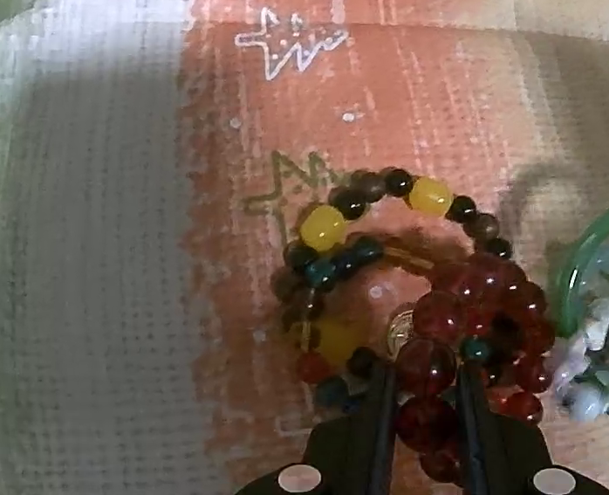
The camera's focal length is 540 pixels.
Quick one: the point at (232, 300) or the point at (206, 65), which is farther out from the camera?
The farther one is the point at (206, 65).

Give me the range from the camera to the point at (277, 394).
15.7 cm.

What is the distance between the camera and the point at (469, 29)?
20.6 cm, roughly.

